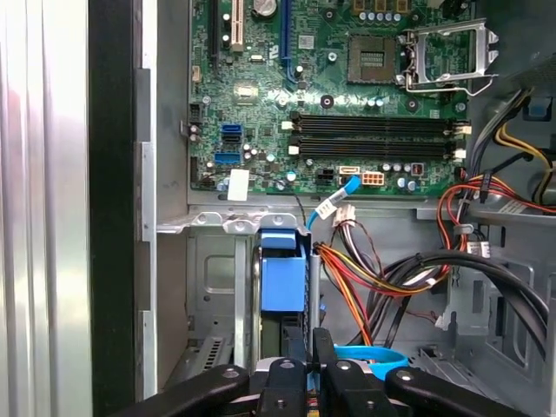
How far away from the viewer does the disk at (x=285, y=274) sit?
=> 16.8 cm.
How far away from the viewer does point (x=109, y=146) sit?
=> 14.8 cm.
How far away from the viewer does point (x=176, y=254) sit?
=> 28.8 cm.
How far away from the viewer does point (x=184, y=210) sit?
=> 30.7 cm.
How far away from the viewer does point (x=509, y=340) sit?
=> 31.2 cm.
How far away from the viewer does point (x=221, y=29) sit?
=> 29.5 cm.
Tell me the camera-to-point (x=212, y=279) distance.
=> 32.4 cm.
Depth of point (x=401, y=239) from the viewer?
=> 32.3 cm.
